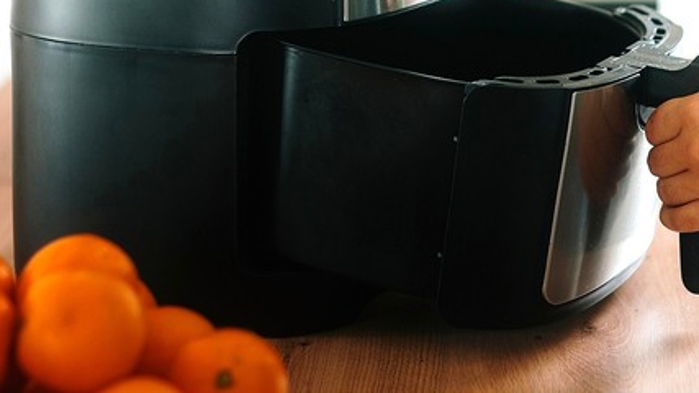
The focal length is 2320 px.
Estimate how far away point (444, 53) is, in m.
1.427
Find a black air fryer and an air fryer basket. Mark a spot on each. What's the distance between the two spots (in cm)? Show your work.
Black air fryer: pixel (311, 54), depth: about 123.4 cm
Air fryer basket: pixel (444, 144), depth: about 122.2 cm
Gap across the image: about 8.5 cm
Depth gap = 123.4 - 122.2 = 1.2 cm
Distance = sqrt(gap across the image^2 + depth gap^2) = sqrt(8.5^2 + 1.2^2) = 8.6 cm
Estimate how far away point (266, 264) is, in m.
1.282
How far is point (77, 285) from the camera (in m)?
1.047
